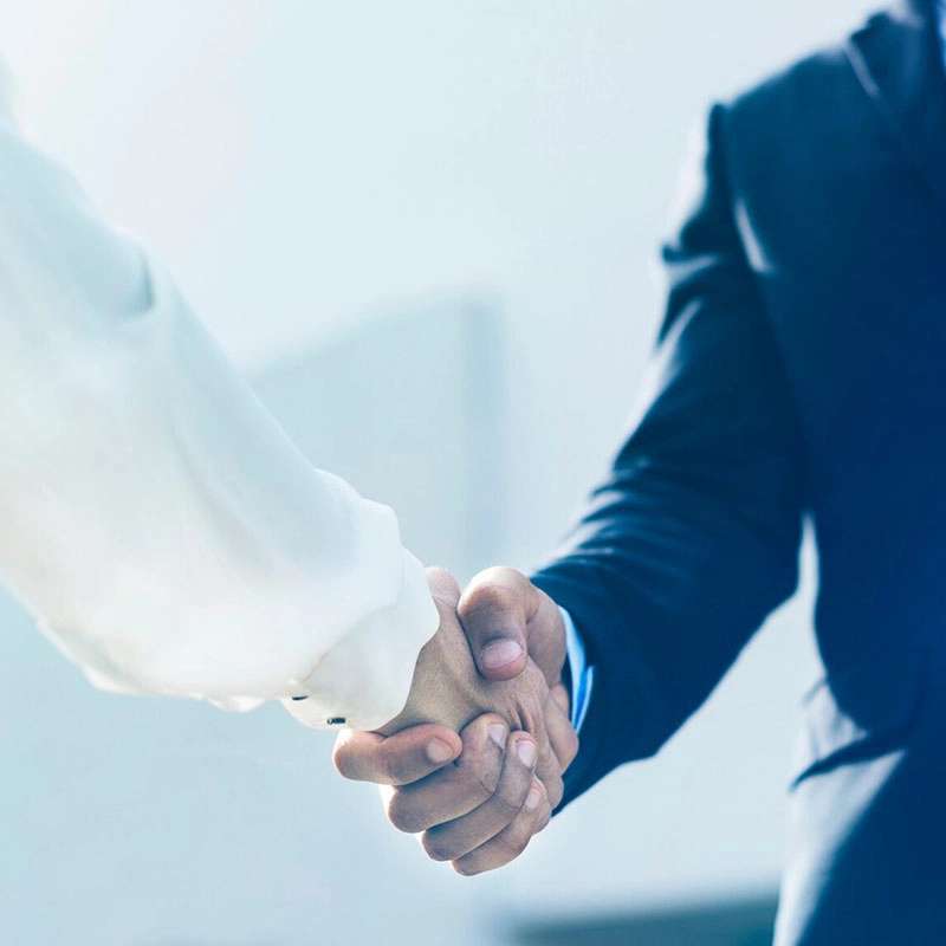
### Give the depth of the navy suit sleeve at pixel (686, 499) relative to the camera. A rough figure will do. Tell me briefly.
About 43 inches from the camera.

